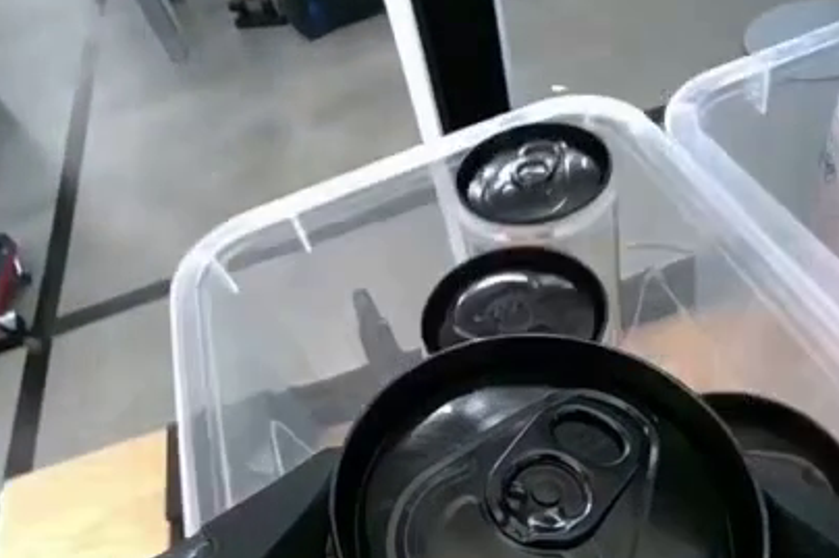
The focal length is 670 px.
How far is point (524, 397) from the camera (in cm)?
10.5
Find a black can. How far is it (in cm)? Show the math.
Location: (549, 546)
Edge pixels: (333, 535), (767, 535)
Size in the image = 767 - 333 = 434 px
True size ≈ 5.6 cm
Distance = focal length * true size / size in the image = 670 * 5.6 / 434 = 8.6 cm
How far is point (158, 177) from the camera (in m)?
2.344
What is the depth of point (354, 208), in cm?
29.9
